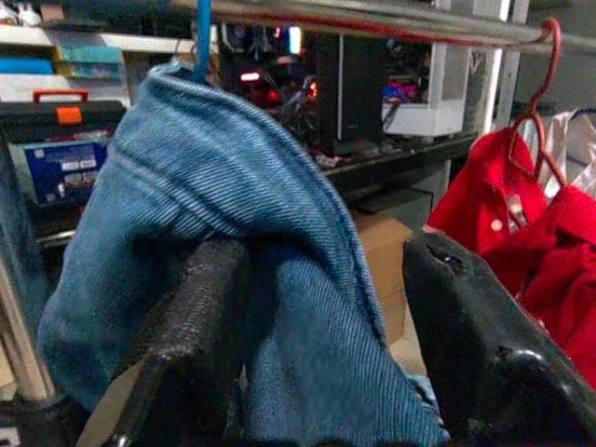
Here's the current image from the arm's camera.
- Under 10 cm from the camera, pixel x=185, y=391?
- yes
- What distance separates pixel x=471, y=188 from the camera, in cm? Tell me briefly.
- Relative to the camera, pixel x=471, y=188 sits at a depth of 46.9 cm.
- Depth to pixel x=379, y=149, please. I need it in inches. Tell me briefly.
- The estimated depth of pixel x=379, y=149 from the camera is 40.3 in.
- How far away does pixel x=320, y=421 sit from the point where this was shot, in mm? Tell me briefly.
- The distance from the camera to pixel x=320, y=421 is 89 mm.
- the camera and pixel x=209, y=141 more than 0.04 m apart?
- yes
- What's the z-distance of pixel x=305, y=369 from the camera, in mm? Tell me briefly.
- The distance between the lens and pixel x=305, y=369 is 96 mm.
